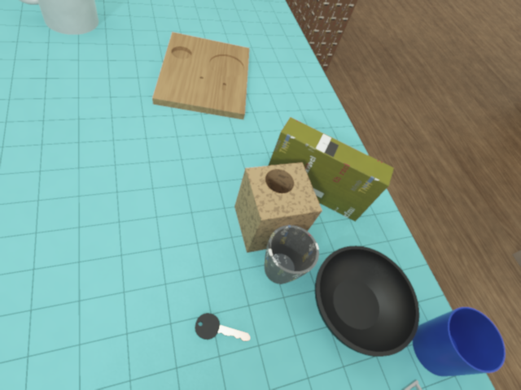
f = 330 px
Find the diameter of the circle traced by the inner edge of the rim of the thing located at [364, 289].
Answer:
About 101 mm.
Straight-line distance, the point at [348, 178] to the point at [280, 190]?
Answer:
About 76 mm.
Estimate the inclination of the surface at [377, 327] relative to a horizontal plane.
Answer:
About 26 degrees.
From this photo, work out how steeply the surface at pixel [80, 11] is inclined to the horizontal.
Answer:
About 90 degrees.
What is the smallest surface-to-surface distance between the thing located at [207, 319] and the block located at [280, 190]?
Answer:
About 73 mm.
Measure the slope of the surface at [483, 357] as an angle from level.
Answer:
About 89 degrees.
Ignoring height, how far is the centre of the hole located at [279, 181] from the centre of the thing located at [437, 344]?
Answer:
About 226 mm.
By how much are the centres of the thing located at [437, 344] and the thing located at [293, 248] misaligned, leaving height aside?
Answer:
About 180 mm.
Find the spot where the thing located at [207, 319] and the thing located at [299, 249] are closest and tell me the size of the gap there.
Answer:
About 56 mm.
